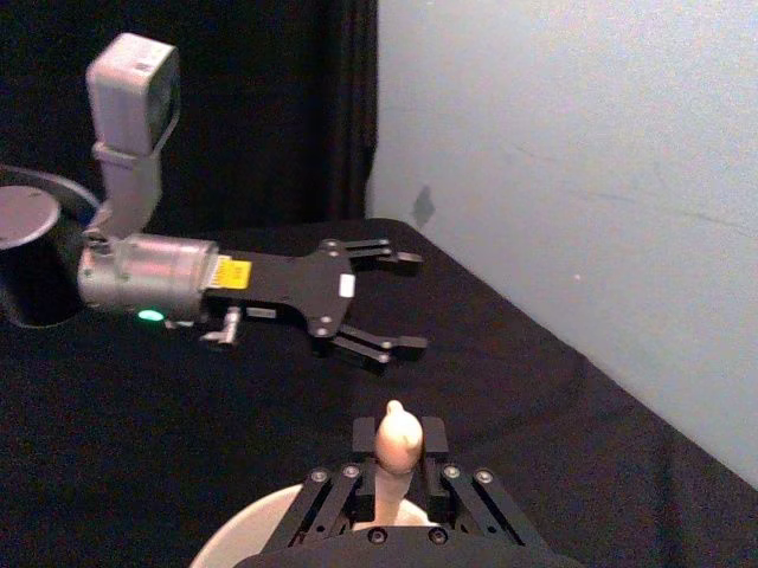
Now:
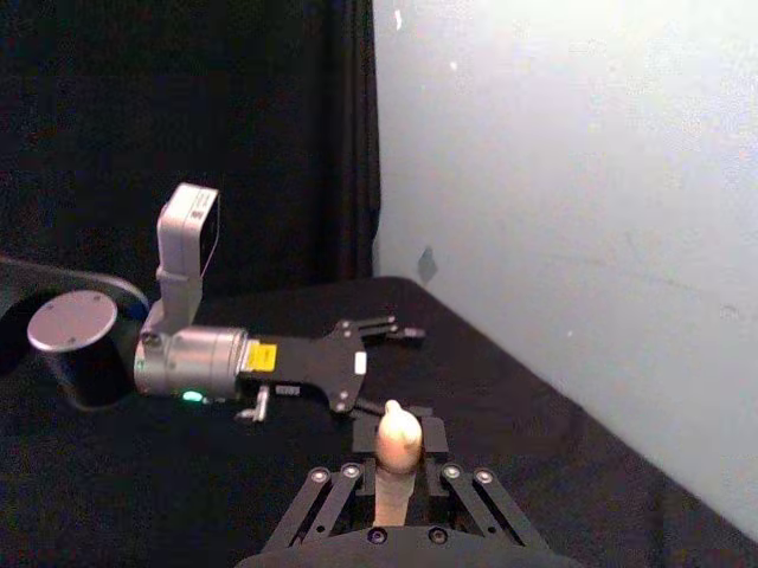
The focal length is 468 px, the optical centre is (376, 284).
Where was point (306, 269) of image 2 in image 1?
[294, 209]
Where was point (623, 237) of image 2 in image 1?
[649, 166]
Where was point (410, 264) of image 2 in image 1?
[405, 206]
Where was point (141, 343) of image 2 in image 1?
[87, 249]
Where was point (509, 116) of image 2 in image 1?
[527, 32]
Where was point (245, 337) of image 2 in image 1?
[214, 252]
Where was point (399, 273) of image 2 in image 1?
[394, 216]
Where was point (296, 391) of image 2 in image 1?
[272, 314]
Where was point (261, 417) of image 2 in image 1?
[229, 339]
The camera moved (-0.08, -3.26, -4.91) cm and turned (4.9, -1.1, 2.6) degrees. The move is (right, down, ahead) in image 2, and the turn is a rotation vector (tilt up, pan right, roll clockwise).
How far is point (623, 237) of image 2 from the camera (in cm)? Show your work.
In image 1: (649, 166)
Lens distortion: small
Corrected for the turn = (649, 166) rotated by (-4.9, 1.1, -2.6) degrees = (651, 194)
Disparity in y = 194 - 237 = -43 px
Pixels from centre = 194 - 284 = -90 px
Depth = (focal length * move down - pixels from centre * move ahead) / disparity = (468 * (-3.26) - (-90) * (-4.91)) / (-43) = (-1525.68 - 441.9) / (-43) = -1967.58 / (-43) = 45.8 cm
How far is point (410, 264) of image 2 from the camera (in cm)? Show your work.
In image 1: (405, 206)
Lens distortion: small
Corrected for the turn = (405, 206) rotated by (-4.9, 1.1, -2.6) degrees = (411, 245)
Disparity in y = 245 - 264 = -19 px
Pixels from centre = 245 - 284 = -39 px
Depth = (focal length * move down - pixels from centre * move ahead) / disparity = (468 * (-3.26) - (-39) * (-4.91)) / (-19) = (-1525.68 - 191.49) / (-19) = -1717.17 / (-19) = 90.4 cm
